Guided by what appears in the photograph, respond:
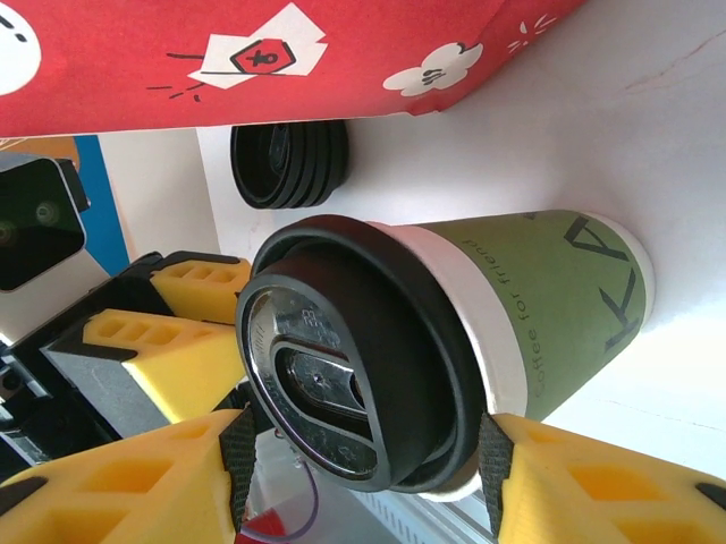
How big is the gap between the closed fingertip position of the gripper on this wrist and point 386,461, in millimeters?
14

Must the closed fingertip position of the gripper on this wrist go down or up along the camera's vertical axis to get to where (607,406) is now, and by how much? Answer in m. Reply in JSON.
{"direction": "down", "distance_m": 0.027}

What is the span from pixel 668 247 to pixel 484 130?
99mm

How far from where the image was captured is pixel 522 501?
7.2 cm

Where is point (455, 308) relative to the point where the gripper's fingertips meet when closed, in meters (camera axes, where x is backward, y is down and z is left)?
(-0.011, -0.025, -0.021)

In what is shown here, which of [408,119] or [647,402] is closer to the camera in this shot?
[647,402]

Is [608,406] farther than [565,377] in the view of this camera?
Yes

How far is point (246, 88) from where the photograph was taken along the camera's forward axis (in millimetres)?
143

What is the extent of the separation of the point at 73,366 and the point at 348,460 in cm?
10.2

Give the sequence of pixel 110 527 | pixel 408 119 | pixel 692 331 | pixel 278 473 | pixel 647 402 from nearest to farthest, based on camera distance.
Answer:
pixel 110 527 → pixel 692 331 → pixel 647 402 → pixel 408 119 → pixel 278 473

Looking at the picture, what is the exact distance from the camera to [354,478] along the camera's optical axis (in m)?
0.121

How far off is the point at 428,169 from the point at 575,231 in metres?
0.121

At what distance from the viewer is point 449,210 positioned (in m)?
0.254

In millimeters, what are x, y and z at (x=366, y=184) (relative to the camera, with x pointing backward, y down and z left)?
(-318, -63, -4)

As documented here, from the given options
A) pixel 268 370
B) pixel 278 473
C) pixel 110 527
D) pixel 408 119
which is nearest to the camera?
pixel 110 527

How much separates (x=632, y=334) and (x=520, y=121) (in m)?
0.104

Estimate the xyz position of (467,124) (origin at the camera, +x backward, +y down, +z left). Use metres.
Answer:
(-0.228, -0.076, -0.055)

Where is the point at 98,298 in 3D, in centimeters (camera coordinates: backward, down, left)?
(-18.8, 1.1, 11.2)

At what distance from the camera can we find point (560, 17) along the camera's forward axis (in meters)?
0.169

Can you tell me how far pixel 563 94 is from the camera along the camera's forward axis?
0.182 meters

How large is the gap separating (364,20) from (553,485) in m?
0.122

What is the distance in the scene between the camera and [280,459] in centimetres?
70.0

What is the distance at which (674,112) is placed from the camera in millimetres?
151

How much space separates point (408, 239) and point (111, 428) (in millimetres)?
152

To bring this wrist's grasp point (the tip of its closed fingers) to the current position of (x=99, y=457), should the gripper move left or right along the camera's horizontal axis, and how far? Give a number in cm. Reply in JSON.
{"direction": "left", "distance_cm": 4.3}

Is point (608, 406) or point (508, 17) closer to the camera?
point (508, 17)

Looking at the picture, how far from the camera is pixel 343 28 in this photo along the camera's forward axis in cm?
12.5
